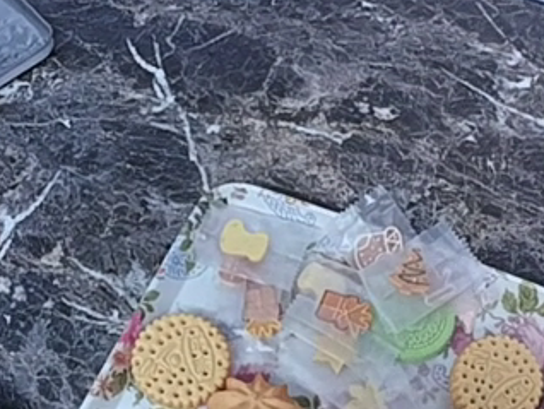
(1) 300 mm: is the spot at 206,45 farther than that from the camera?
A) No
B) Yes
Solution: B
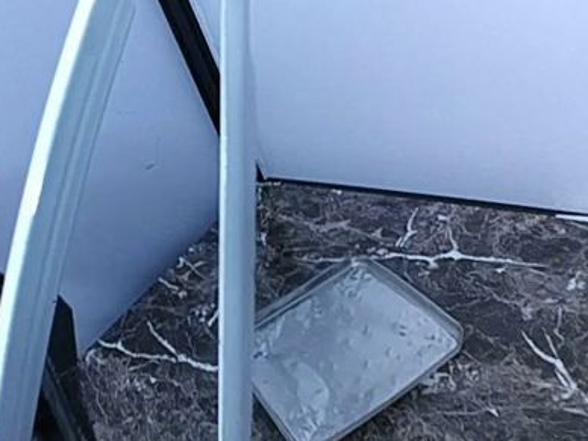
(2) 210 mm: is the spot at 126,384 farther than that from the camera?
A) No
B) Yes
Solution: B
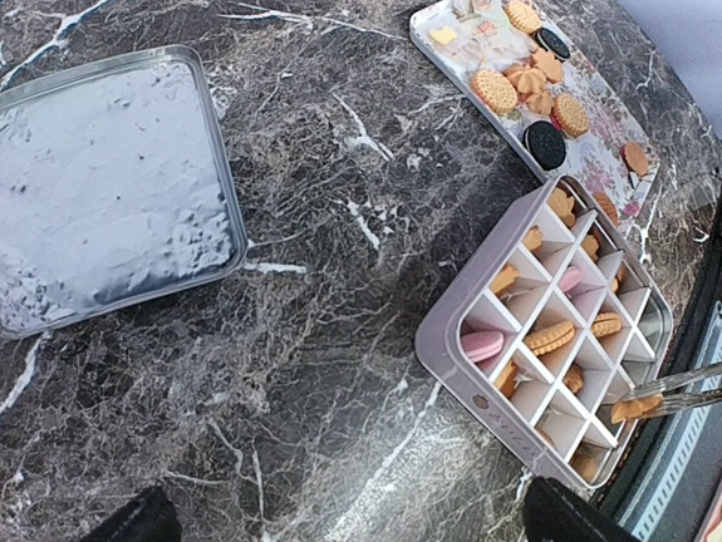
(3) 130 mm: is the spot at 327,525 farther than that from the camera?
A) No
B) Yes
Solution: B
